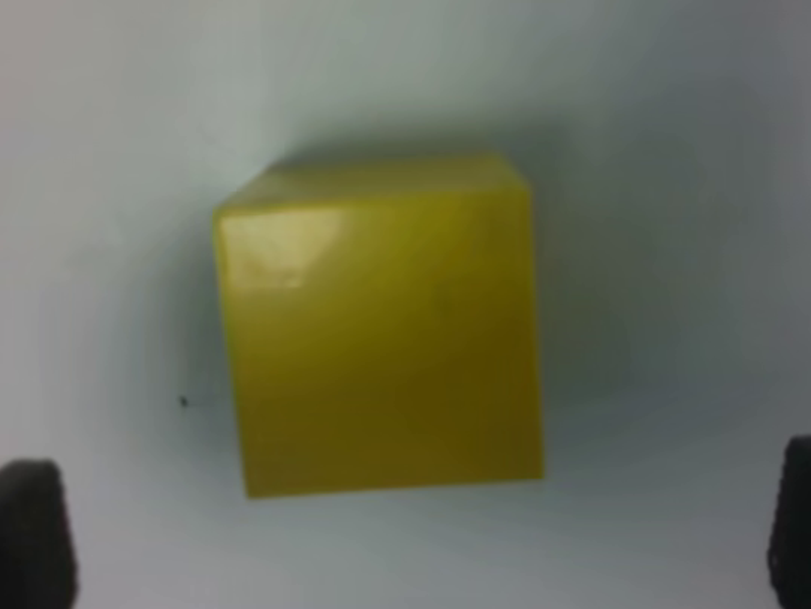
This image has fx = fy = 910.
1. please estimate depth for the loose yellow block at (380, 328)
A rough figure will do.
The camera's distance to the loose yellow block at (380, 328) comes out to 12 cm.
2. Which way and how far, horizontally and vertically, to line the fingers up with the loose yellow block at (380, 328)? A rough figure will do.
To point right at the loose yellow block at (380, 328), I need to shift 0 cm left and 2 cm up.
